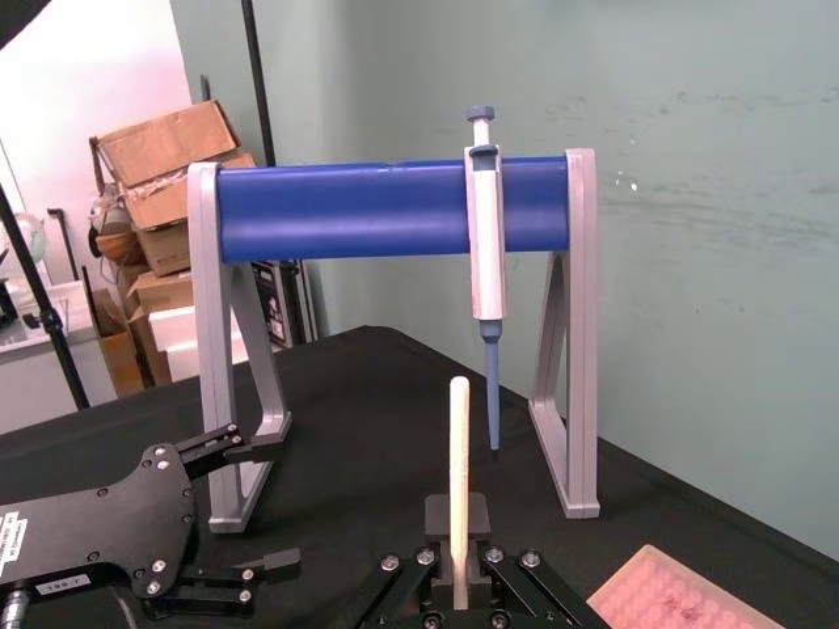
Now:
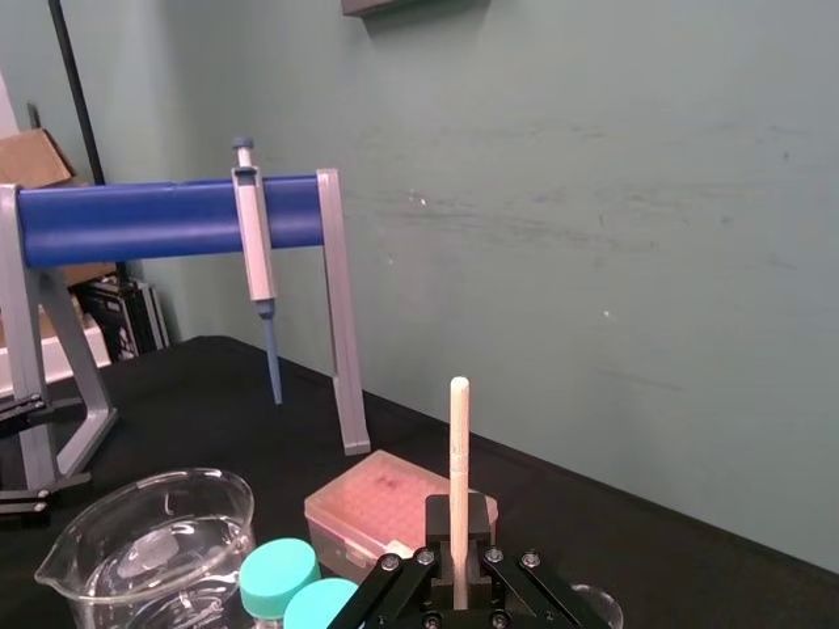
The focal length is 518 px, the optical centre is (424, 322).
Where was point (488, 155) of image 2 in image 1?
[742, 129]
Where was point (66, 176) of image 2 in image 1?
[231, 146]
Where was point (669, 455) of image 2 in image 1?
out of view
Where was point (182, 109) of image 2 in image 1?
[348, 76]
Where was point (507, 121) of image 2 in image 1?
[784, 83]
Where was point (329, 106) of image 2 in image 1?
[521, 70]
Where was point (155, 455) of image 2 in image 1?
[335, 479]
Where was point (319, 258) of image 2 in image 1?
hidden
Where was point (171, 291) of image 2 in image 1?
[319, 264]
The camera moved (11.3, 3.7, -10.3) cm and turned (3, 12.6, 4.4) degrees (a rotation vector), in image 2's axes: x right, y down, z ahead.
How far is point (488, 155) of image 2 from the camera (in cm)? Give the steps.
In image 1: (742, 129)
Lens distortion: small
Without the rotation = (742, 129) rotated by (-3, -12.6, -4.4) degrees = (586, 159)
Shift in x = 586 − 488 = 98 px
Pixels from centre = 586 − 424 = 162 px
Depth = (focal length × move right − pixels from centre × move ahead) / shift = (518 × 11.3 − 162 × (-10.3)) / 98 = (5853.4 − (-1668.6)) / 98 = 7522 / 98 = 76.8 cm
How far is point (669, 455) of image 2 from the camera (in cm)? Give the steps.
In image 1: out of view, so can't triangulate
Estimated depth ≈ 70.9 cm
